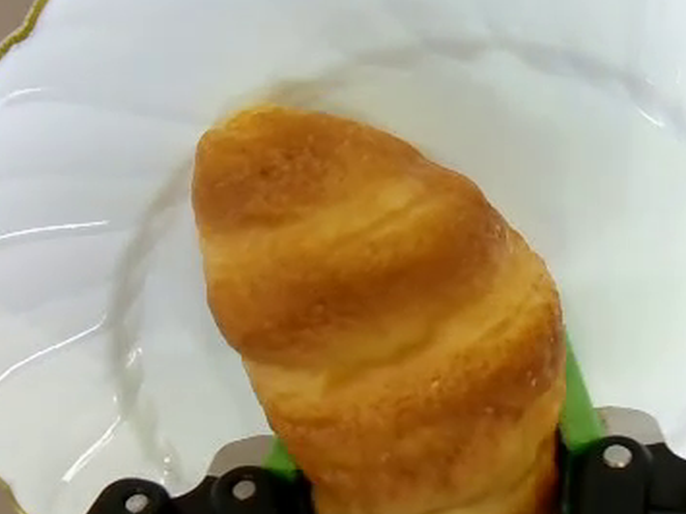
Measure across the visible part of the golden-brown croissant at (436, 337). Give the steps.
Physical size ≈ 5.3 cm
Opposite edges: (267, 419), (553, 281)
Apparent size = √((553 − 267)² + (419 − 281)²) = 318 px
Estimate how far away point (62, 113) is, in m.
0.111
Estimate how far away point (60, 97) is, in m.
0.110
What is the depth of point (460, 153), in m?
0.126
